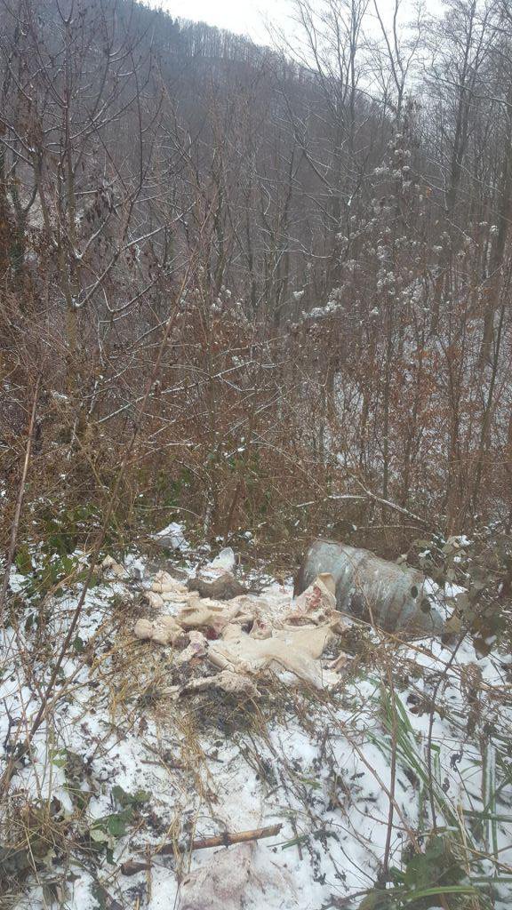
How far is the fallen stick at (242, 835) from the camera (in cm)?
192.4
